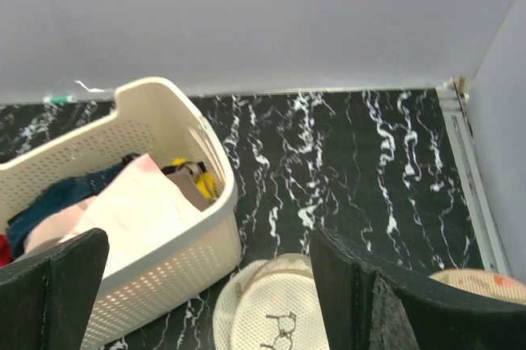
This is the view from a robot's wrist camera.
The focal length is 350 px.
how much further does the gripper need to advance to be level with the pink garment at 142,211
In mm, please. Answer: About 174 millimeters.
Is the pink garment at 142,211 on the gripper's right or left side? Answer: The answer is left.
